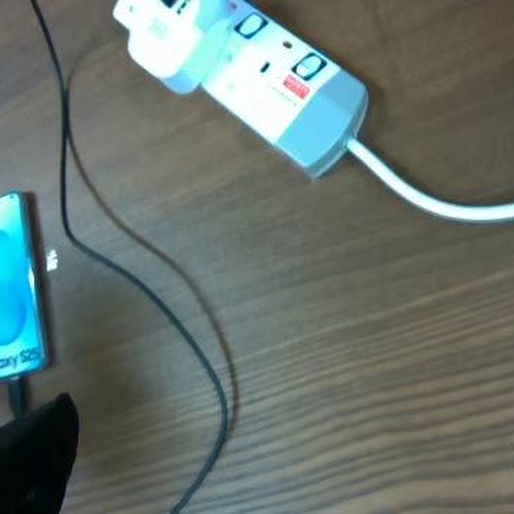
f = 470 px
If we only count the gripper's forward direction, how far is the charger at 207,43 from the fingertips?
about 25.4 cm
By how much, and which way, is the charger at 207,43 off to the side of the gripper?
left 6.1 cm
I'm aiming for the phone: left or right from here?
left
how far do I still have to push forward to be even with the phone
about 25.4 cm
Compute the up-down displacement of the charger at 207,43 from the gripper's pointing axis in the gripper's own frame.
up 7.2 cm
